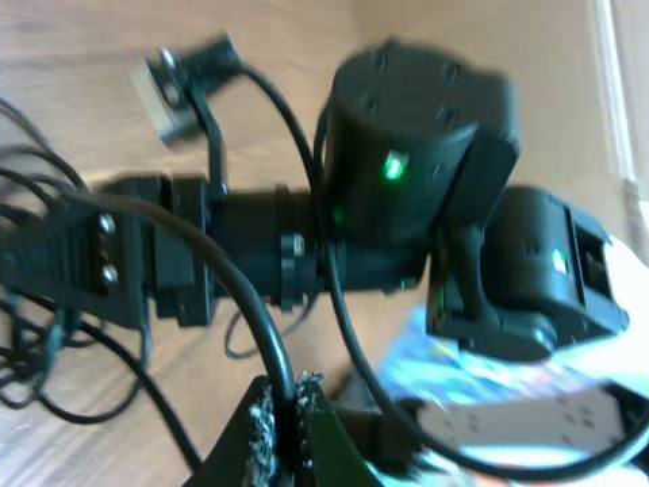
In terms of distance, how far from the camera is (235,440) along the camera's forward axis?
64mm

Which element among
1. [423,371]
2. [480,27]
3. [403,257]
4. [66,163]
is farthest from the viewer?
[423,371]

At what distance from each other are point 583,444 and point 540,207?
265 mm

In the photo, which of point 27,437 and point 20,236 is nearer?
point 20,236

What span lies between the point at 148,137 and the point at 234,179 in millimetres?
128

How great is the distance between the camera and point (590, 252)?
0.24 metres

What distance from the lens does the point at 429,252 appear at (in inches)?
8.51

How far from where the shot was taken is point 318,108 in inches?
29.61

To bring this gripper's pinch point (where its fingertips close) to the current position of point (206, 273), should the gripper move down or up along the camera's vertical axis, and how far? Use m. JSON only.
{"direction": "up", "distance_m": 0.021}

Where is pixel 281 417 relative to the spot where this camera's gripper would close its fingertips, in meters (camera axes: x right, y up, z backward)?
(0.000, 0.001, 0.013)

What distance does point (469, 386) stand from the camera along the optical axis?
44.11 inches

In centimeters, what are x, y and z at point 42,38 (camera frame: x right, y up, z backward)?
(-22.2, 16.1, -32.8)

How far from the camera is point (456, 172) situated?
0.17 metres

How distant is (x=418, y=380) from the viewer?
118.6 cm

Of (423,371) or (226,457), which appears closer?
(226,457)

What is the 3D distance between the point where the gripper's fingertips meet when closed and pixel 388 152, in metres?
0.10

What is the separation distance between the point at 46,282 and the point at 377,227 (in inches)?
5.78

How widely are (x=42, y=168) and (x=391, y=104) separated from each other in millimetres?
284

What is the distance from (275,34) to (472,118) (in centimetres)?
58.1

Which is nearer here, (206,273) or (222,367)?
(206,273)

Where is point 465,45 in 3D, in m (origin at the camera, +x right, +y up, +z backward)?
(0.285, 0.403, -0.912)

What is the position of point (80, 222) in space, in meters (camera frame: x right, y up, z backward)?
(-0.105, 0.009, -0.182)

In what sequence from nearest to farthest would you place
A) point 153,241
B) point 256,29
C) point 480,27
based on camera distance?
point 153,241, point 256,29, point 480,27

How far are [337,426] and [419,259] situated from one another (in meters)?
0.15

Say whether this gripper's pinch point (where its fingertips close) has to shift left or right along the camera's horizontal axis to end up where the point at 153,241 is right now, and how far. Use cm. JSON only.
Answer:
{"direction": "left", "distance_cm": 6.3}

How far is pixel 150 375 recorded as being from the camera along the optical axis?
0.38 metres

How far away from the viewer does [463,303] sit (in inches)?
8.02
